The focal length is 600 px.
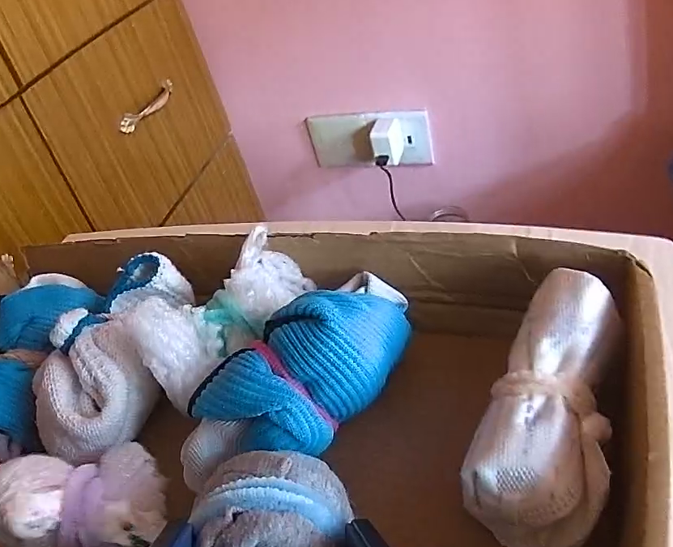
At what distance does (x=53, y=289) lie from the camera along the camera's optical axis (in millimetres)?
253

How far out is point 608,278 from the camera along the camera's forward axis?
19.8 cm

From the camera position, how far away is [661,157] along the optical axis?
0.72 meters

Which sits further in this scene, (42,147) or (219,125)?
(219,125)

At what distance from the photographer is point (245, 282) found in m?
0.23

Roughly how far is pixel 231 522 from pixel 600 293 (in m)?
0.14

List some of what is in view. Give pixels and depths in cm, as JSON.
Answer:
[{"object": "pink wall", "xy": [436, 6], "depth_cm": 68.4}]

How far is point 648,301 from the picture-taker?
0.18 metres

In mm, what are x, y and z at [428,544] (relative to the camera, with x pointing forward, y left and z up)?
(173, -30, -82)

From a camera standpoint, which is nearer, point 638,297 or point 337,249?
point 638,297

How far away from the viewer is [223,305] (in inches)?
8.91

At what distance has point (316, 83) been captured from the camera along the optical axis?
2.597ft

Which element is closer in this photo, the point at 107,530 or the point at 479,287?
the point at 107,530

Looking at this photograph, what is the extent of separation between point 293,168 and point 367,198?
116mm

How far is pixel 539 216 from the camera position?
2.744ft

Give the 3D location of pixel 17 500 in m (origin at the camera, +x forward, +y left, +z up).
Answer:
(0.168, 0.104, -0.071)

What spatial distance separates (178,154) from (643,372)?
662 mm

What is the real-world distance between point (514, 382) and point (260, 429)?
79 millimetres
